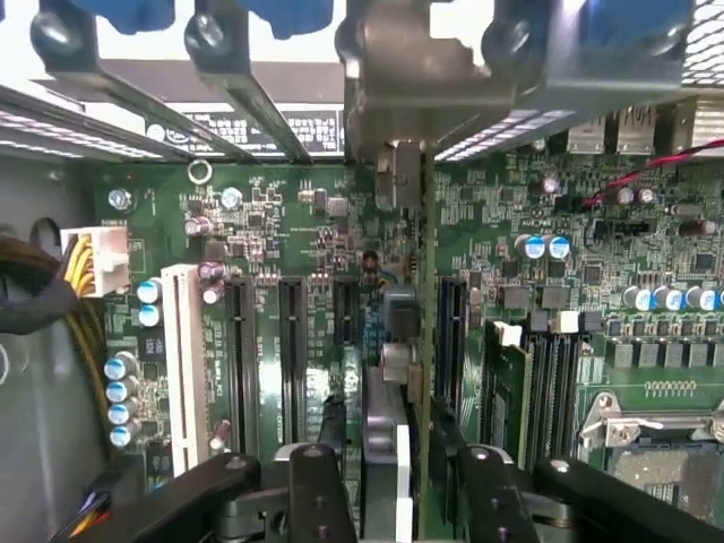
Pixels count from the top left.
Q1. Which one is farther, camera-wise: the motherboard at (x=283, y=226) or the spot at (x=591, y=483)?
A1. the motherboard at (x=283, y=226)

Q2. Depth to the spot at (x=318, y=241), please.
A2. 0.171 metres

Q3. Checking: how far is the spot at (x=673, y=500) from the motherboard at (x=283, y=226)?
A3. 0.202 metres

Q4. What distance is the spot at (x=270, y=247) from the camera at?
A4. 0.170 metres

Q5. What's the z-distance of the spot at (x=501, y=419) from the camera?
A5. 0.167 metres

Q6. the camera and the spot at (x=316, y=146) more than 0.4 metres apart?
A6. no

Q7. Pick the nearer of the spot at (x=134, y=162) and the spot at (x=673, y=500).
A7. the spot at (x=134, y=162)

